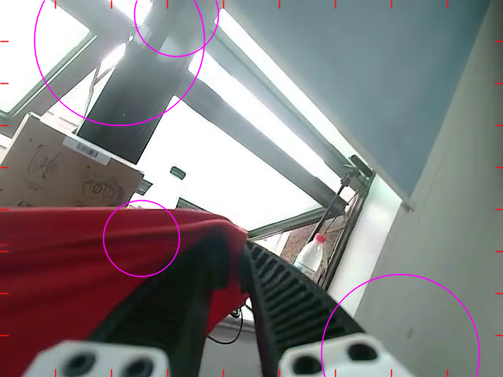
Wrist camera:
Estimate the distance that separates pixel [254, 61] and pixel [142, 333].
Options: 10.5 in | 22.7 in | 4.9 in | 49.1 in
22.7 in
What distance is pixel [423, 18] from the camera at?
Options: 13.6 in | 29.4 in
29.4 in
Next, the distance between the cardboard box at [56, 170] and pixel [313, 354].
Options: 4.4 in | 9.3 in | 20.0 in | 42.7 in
20.0 in
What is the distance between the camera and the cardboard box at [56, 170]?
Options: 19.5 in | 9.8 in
19.5 in
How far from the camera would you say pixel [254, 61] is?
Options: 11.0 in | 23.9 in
23.9 in
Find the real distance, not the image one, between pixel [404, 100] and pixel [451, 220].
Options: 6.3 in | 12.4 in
12.4 in
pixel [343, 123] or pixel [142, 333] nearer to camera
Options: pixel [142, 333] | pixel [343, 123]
pixel [142, 333]
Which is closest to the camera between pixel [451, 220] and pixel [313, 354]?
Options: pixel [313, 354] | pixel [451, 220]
pixel [313, 354]
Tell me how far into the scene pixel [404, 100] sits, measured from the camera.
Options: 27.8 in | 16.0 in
27.8 in
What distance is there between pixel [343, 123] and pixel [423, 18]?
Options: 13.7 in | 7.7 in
13.7 in
